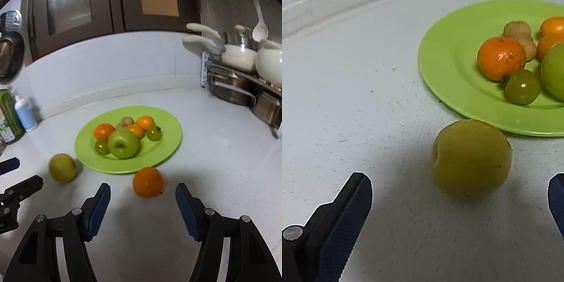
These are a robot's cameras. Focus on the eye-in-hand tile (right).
Give your best guess for how wide the yellow-green fruit @ <471, 158> is.
A. 13.7 centimeters
B. 6.7 centimeters
C. 4.7 centimeters
D. 9.6 centimeters
C
Estimate, in the real 3D scene, the distance from the green plate @ <445, 62> to the yellow-green fruit @ <471, 158>.
A. 2.9 centimeters
B. 6.2 centimeters
C. 12.9 centimeters
C
Which one is more in the foreground, the green plate @ <445, 62> or the yellow-green fruit @ <471, 158>?
A. the green plate
B. the yellow-green fruit
B
